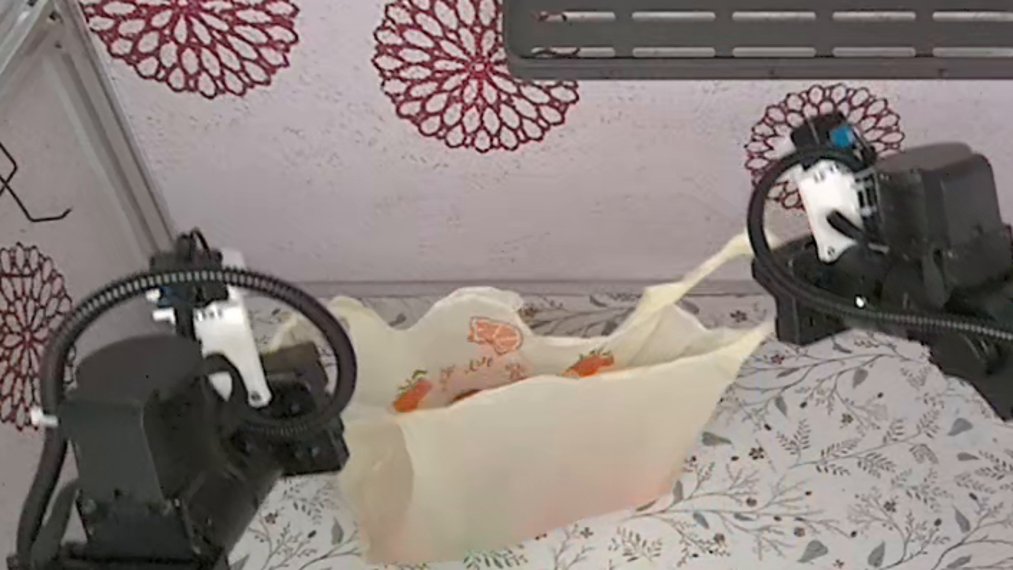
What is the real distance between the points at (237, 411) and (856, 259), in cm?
39.1
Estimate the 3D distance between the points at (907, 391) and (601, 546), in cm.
37.9
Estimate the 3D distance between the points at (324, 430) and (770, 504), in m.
0.544
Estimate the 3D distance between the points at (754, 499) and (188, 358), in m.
0.650
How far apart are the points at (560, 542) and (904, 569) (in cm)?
32.9
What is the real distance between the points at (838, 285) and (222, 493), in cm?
39.5
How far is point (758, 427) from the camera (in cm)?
111.5
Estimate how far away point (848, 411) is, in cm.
113.0
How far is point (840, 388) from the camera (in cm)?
115.0
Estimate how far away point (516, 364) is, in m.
0.960
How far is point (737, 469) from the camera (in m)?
1.081
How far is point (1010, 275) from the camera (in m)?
0.624
